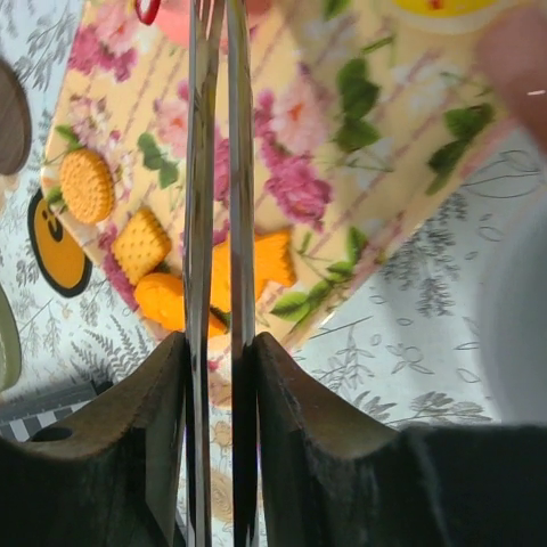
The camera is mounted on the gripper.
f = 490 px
How far away from the fingertips is the floral tray located at (x=381, y=116)?
12 cm
